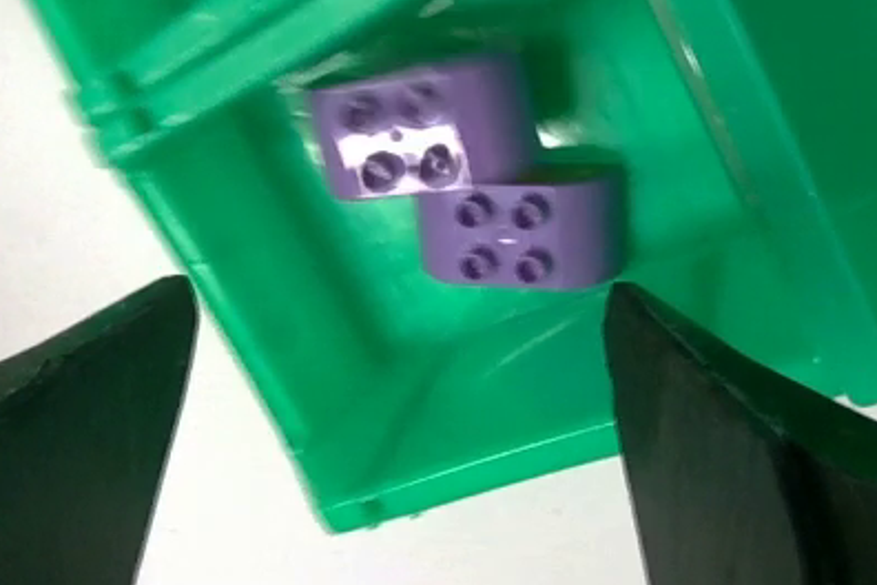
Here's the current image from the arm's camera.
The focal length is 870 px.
Operator: Is the purple brick at pixel <446, 127> positioned within 20 millimetres of the gripper's forward line of sight? Reply YES or NO.
Robot: NO
Operator: If the camera-carrying gripper advances 60 millimetres, do the fingertips travel past the point even with the purple brick at pixel <446, 127>? Reply YES or NO.
Robot: NO
